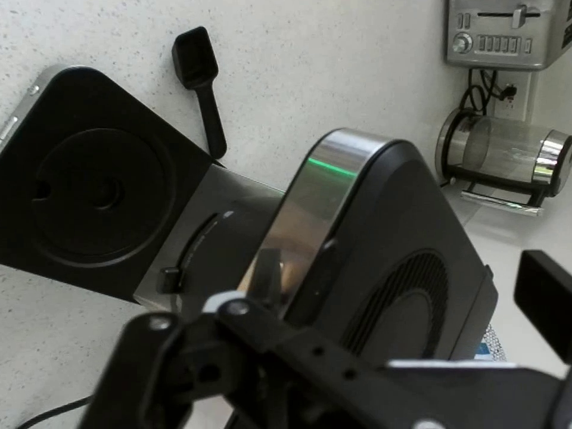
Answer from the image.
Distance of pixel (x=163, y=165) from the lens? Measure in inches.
17.0 inches

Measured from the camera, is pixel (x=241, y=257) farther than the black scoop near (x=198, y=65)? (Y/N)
N

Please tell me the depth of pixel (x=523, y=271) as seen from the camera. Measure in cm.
15.2 centimetres

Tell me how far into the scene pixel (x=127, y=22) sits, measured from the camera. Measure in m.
0.397 metres

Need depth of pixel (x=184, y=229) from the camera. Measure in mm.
455 millimetres

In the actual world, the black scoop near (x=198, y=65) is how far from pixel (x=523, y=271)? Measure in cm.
37.7 centimetres

